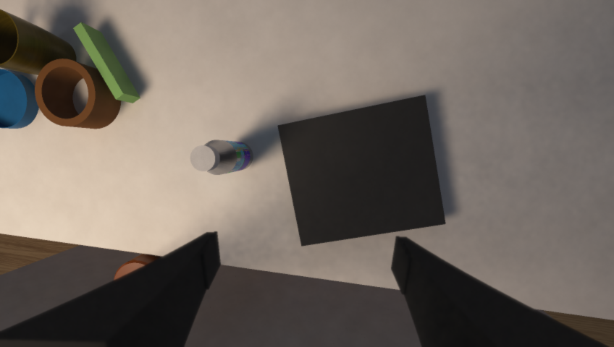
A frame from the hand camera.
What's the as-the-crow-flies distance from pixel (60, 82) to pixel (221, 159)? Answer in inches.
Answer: 12.8 inches
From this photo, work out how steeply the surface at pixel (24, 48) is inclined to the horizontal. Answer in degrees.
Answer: 89 degrees
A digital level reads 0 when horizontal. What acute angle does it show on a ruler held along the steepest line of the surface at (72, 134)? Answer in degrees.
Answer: 0 degrees
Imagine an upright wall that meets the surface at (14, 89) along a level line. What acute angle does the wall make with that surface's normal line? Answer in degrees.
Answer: 0 degrees
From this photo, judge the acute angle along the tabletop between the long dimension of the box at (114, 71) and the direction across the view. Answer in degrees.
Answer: 60 degrees
